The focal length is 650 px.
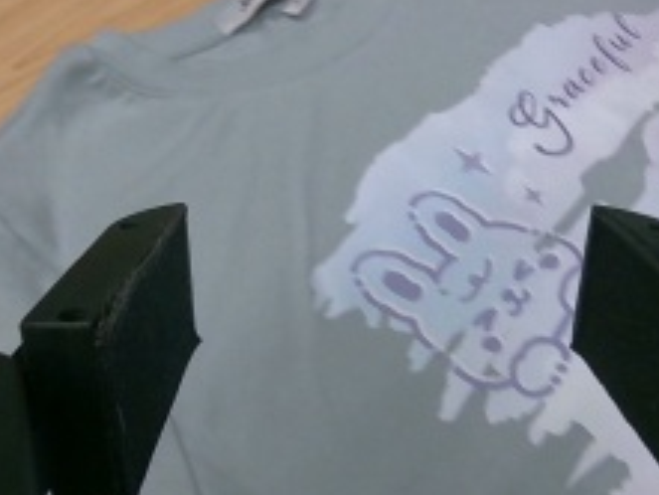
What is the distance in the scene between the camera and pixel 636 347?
90mm

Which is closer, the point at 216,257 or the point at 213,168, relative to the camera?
the point at 216,257

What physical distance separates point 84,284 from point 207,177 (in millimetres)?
166

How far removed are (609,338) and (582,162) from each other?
0.492 ft

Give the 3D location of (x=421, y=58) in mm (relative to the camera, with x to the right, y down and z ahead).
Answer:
(38, -78, 265)

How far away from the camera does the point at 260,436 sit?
0.188 metres

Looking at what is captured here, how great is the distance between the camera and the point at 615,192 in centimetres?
22.4

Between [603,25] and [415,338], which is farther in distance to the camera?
[603,25]

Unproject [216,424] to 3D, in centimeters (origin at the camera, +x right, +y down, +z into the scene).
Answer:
(-3.3, 5.2, 19.0)

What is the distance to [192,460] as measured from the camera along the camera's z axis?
186 millimetres

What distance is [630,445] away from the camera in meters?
0.180

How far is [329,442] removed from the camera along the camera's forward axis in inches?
7.36

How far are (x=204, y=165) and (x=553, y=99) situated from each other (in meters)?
0.137

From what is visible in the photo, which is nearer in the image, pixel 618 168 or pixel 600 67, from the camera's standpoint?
pixel 618 168

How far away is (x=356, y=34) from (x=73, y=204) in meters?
0.134

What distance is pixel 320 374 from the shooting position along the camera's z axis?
19.8 cm

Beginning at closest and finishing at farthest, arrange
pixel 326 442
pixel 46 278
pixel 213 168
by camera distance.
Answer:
pixel 326 442 → pixel 46 278 → pixel 213 168

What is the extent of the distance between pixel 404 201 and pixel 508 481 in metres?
0.098

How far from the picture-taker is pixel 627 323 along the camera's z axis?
0.303 ft

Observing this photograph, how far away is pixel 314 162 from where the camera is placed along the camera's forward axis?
9.49 inches

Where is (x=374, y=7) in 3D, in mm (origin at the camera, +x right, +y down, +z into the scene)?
(20, -105, 282)

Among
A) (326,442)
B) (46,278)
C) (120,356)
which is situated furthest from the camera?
(46,278)
